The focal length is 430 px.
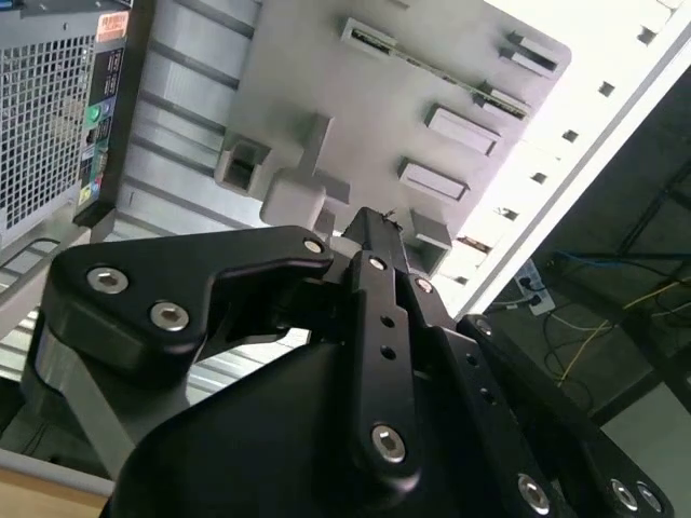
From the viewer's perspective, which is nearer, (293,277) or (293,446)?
(293,446)

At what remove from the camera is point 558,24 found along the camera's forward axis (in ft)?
0.987

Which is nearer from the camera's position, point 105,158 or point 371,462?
point 371,462

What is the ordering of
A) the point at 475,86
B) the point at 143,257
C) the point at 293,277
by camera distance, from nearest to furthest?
the point at 143,257
the point at 293,277
the point at 475,86

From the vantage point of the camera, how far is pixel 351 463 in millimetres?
60

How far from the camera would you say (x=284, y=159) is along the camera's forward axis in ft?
1.165

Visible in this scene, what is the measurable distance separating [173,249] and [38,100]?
0.721 feet

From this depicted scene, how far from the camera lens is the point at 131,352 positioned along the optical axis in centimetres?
6.6

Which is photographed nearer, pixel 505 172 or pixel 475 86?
pixel 475 86

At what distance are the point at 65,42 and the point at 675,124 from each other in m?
1.348

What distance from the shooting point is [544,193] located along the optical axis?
0.371 meters

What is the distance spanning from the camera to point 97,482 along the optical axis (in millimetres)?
922

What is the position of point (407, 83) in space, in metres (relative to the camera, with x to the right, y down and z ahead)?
(0.048, -0.130, 0.320)

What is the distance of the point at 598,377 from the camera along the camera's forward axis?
1.599 meters

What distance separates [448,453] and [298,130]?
30.4cm

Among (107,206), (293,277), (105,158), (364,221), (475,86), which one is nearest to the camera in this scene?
(293,277)

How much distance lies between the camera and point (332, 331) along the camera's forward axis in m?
0.107

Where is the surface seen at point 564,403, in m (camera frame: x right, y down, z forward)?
(0.052, 0.035, 0.100)

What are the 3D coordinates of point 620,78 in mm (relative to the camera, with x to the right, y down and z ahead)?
(209, -135, 319)

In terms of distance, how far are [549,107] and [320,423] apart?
1.121 feet

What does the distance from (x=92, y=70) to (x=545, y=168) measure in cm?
34.8

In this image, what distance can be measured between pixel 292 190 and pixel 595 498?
0.587ft

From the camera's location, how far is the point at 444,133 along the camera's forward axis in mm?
330
